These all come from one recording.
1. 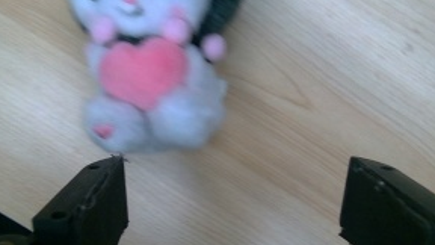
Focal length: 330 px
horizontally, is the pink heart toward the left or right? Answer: left
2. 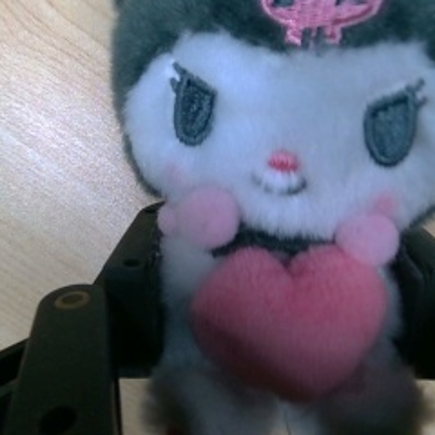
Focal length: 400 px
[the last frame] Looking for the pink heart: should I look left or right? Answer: right
